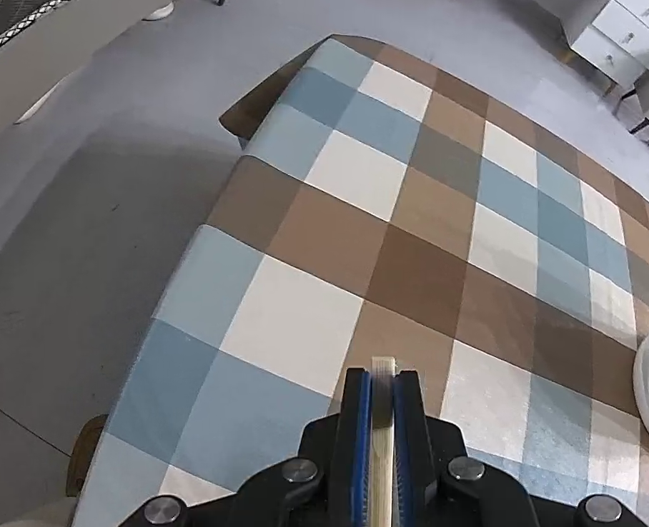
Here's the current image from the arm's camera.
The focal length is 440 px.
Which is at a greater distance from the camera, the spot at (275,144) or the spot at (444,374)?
The spot at (275,144).
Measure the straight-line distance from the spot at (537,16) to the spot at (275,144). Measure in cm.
205.7 cm.
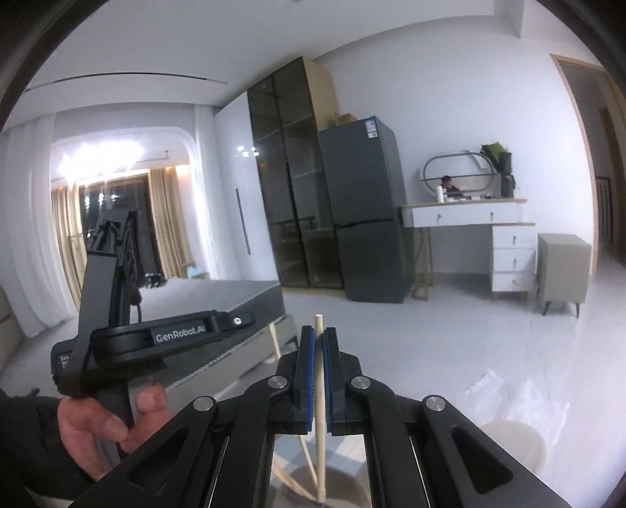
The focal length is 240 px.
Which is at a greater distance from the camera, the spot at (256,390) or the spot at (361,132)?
The spot at (361,132).
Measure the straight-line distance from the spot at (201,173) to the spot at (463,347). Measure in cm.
298.7 cm.
